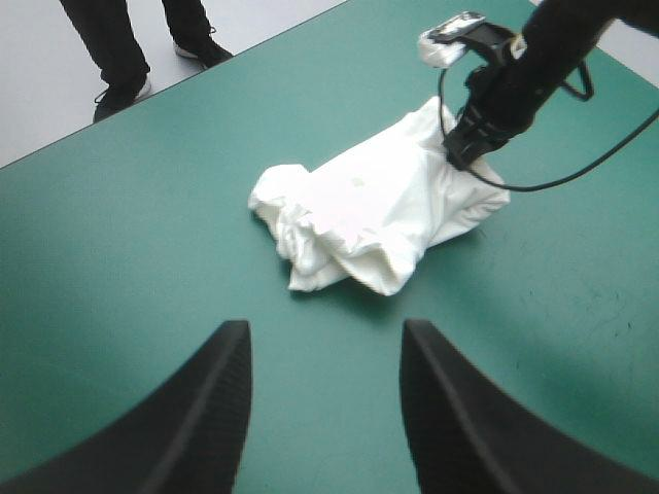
<question>hey which is further back, the spot at pixel (90, 119) or the spot at pixel (249, 449)</question>
<answer>spot at pixel (90, 119)</answer>
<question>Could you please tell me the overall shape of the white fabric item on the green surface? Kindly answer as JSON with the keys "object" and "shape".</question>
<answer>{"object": "white fabric item", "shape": "irregular"}</answer>
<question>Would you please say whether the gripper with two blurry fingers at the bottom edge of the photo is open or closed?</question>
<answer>It is open.</answer>
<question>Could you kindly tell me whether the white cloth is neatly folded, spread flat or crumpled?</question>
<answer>It is crumpled.</answer>
<question>camera to the T-shirt at (371, 206) distance pls
Give it in centimeters. Number only.</question>
<answer>49.9</answer>
<question>between the spot at pixel (248, 403) and the spot at pixel (379, 110) which is further from camera</question>
<answer>spot at pixel (379, 110)</answer>
